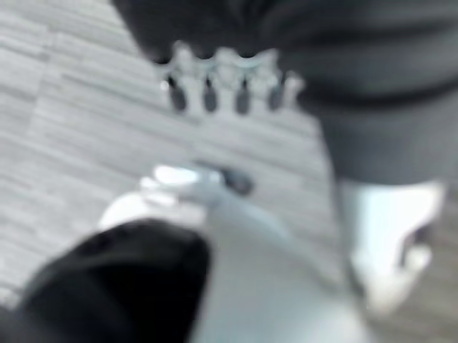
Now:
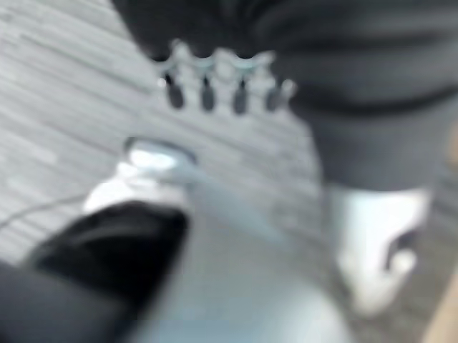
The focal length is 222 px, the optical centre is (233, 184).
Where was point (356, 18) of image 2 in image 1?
on the gripper
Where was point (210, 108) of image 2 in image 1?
on the gripper
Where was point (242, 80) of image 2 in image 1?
on the gripper
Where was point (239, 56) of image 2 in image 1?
on the gripper
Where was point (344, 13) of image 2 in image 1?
on the gripper
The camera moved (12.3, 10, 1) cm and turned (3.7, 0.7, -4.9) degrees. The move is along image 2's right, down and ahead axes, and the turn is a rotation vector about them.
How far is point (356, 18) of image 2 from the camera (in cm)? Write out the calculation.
Match in image 1: it moves with the camera, so can't triangulate
Estimated depth ≈ 7.5 cm
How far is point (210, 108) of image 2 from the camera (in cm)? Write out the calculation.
Match in image 1: it moves with the camera, so can't triangulate
Estimated depth ≈ 14.8 cm
